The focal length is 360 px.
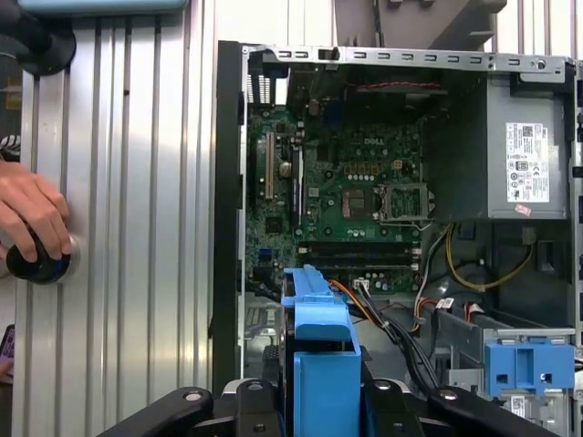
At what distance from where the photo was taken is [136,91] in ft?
1.619

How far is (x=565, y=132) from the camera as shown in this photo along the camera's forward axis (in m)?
0.353

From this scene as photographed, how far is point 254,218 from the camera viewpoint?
472mm

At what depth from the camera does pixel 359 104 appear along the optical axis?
1.265ft

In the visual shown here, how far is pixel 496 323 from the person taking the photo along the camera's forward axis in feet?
1.262

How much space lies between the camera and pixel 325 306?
0.128m

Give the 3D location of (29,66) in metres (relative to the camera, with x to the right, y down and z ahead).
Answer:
(-0.353, -0.205, 0.482)

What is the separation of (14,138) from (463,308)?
0.979 m

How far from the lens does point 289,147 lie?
47.6 centimetres

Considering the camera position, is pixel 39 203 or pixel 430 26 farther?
pixel 430 26

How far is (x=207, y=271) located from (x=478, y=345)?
329 millimetres

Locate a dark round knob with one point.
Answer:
(36,263)

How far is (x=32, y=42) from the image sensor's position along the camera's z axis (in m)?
0.462

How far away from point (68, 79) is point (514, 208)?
0.571 metres

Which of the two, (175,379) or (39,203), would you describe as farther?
(175,379)

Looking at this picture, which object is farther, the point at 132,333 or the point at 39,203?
the point at 132,333

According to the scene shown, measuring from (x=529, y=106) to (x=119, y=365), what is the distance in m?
0.569

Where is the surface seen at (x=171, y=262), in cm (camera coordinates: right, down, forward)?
(-16.2, 5.9, 48.4)
